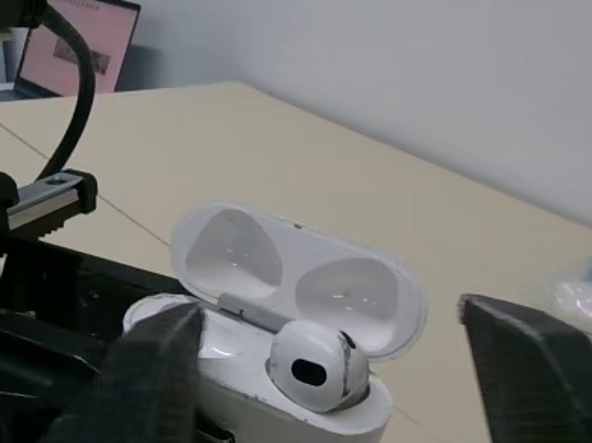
How do the point at 151,248 and the point at 201,437 compare, which is closer to the camera?
The point at 201,437.

What is the distance between the point at 201,437 and the point at 368,431, measured point to point, in metres?
0.03 metres.

quick check: the point at 12,120 or the point at 299,281 closer to cam?
The point at 299,281.

How far back from the lens is the point at 223,320, in metres?
0.11 metres.

camera distance: the point at 146,284 less than the point at 368,431? (Y/N)
N.

Roughly how far is the point at 146,284 from the point at 151,248 in the actual scene, in metres?
0.30 metres.

Determine the distance from the point at 223,320 to the point at 12,120. Answer in metres.
0.58 metres.

